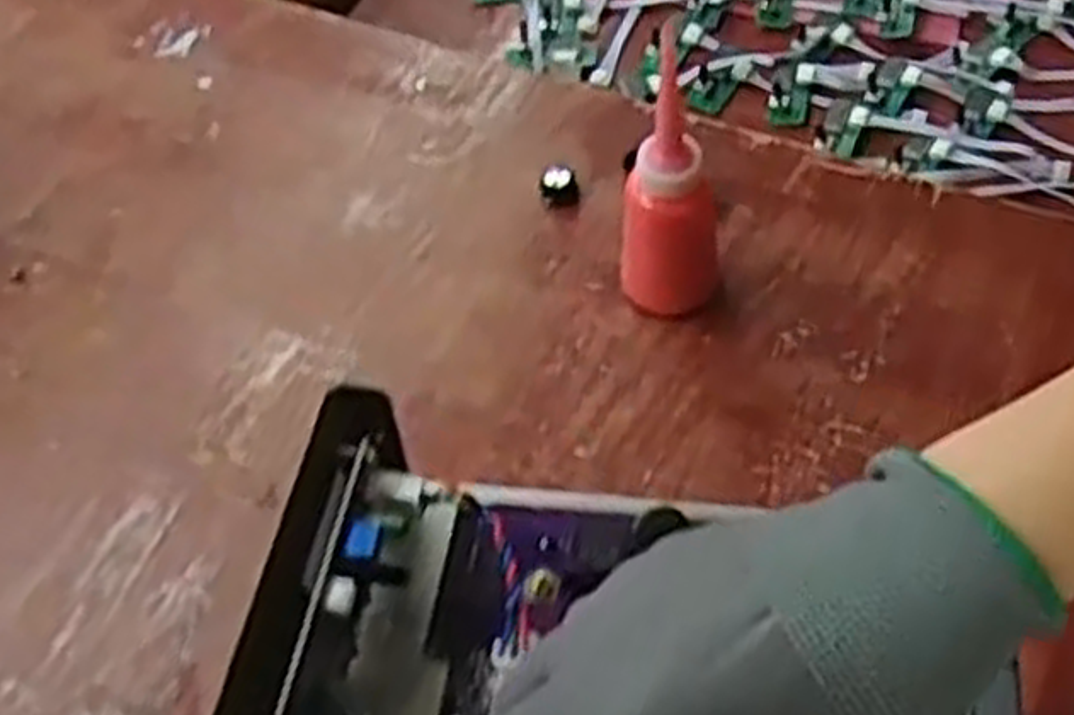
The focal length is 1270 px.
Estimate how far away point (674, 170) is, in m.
0.579
